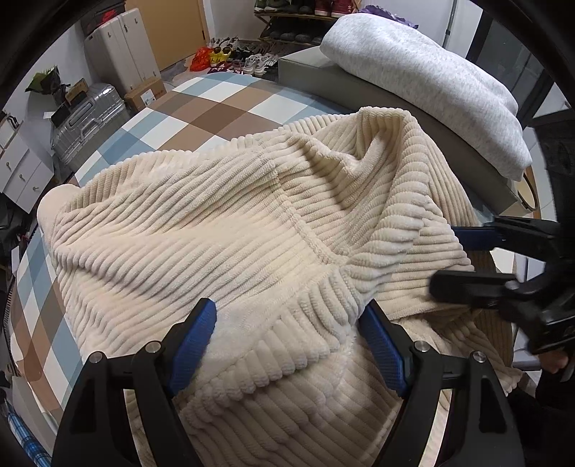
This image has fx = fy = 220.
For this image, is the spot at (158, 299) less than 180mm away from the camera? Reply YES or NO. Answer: YES
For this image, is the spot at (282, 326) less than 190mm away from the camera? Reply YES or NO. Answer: YES
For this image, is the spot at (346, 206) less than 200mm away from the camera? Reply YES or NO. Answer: YES
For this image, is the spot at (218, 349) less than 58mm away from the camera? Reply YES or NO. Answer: NO
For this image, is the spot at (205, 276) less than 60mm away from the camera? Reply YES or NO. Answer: NO
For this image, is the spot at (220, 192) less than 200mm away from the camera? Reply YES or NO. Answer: YES
